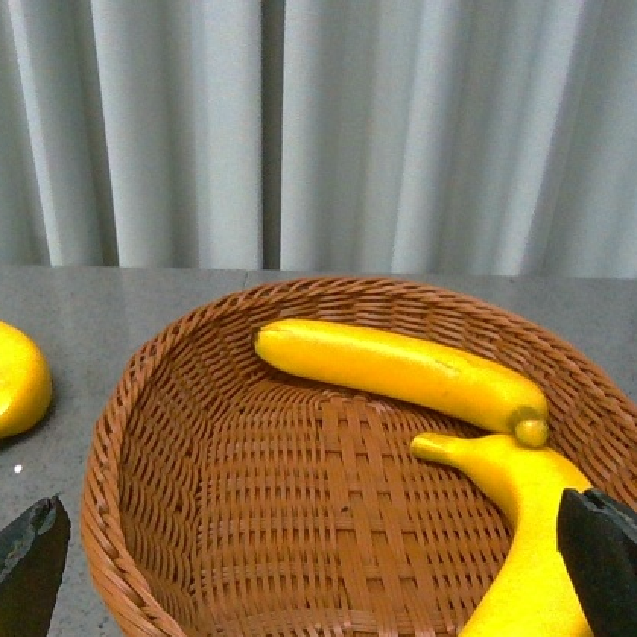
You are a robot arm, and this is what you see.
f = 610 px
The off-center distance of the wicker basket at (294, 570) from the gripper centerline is 1.3 centimetres to the right.
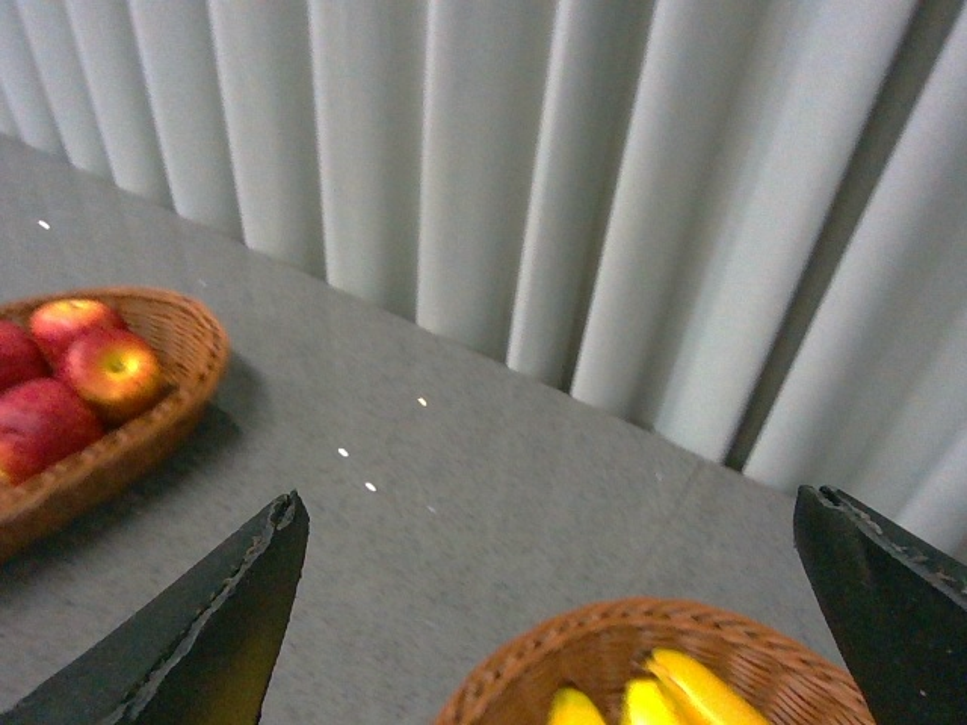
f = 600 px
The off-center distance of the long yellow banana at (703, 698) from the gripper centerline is 10.4 centimetres to the right.
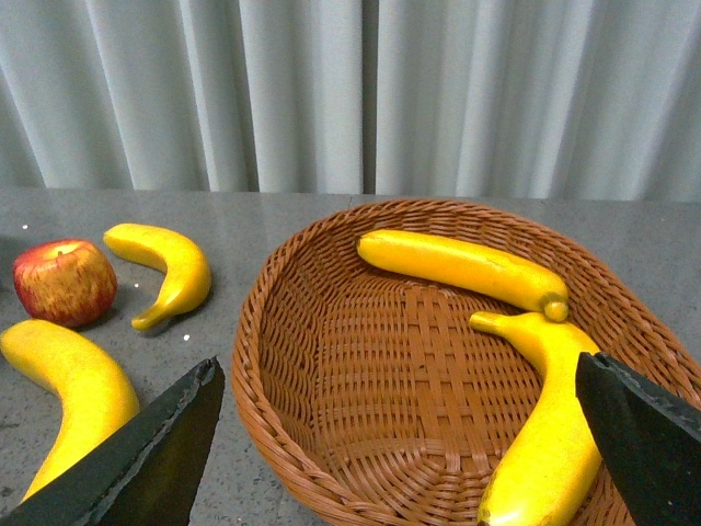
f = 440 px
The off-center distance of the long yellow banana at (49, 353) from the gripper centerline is 20.7 centimetres to the left.
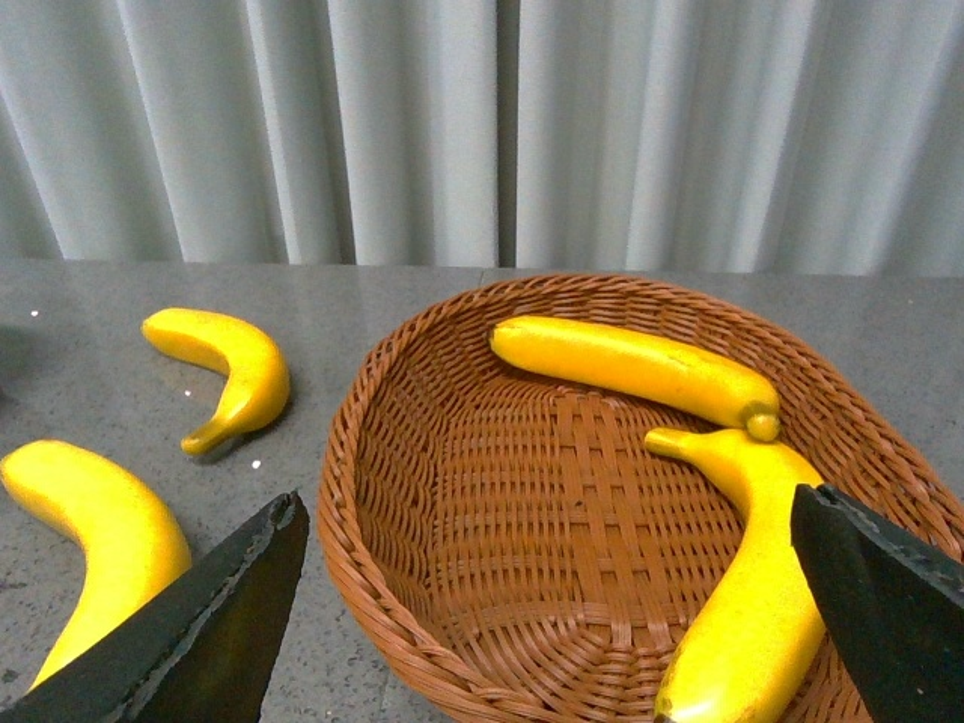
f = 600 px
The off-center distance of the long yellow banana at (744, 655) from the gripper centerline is 7.6 centimetres to the right.
